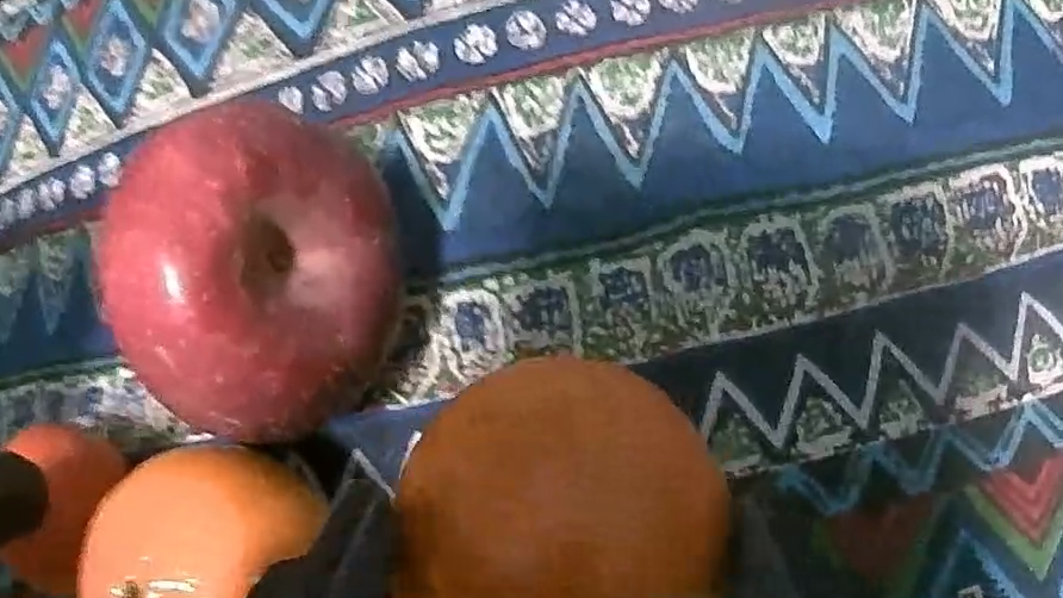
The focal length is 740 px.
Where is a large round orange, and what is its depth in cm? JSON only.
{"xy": [561, 499], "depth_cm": 8.7}
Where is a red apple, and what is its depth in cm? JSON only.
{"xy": [243, 251], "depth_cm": 12.5}
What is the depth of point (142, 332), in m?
0.13
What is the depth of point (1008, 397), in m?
0.14
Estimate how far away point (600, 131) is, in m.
0.18
